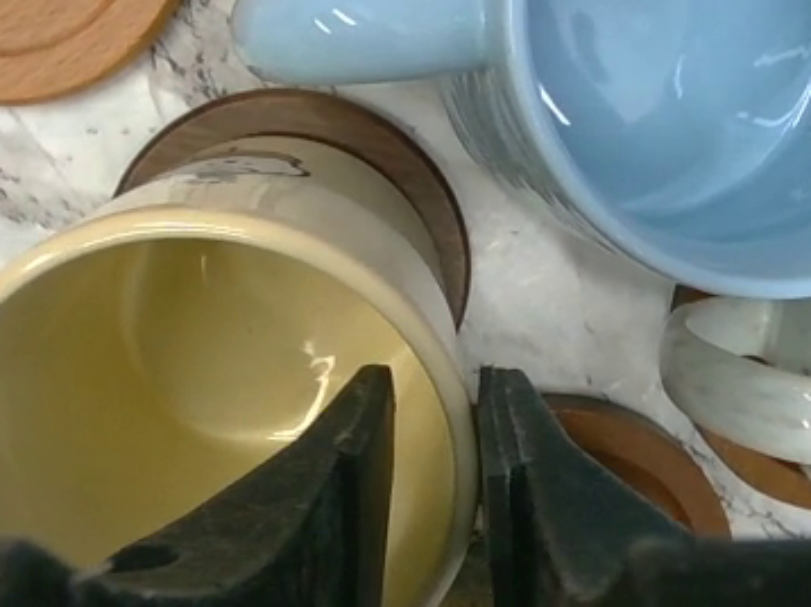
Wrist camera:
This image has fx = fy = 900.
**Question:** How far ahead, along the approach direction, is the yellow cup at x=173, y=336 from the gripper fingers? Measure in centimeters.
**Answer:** 3.3 cm

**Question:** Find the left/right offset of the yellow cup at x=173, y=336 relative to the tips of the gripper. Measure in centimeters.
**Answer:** 5.9 cm left

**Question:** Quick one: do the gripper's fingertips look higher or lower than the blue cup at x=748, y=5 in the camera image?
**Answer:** lower

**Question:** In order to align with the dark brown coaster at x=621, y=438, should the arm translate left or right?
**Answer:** right

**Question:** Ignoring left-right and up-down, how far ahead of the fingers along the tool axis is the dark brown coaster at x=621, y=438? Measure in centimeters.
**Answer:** 3.6 cm

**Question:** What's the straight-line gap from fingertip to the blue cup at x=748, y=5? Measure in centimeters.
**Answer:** 13.0 cm

